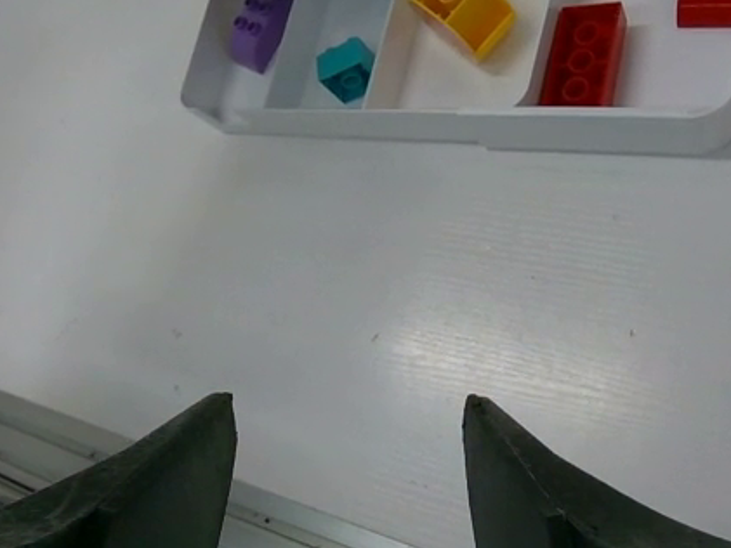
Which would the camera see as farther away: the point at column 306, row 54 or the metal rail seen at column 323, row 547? I'd go with the point at column 306, row 54.
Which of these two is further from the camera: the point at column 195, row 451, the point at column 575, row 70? The point at column 575, row 70 is further.
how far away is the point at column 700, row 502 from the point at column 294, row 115 I'd say 13 inches.
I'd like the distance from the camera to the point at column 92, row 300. The camera is 22 inches from the point at column 92, row 300.
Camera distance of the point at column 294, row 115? It's 18 inches away.
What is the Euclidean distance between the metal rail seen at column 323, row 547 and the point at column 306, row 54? Somewhere around 13 inches.
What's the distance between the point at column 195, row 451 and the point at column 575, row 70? Just about 12 inches.
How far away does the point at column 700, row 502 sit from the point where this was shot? Close to 12 inches.
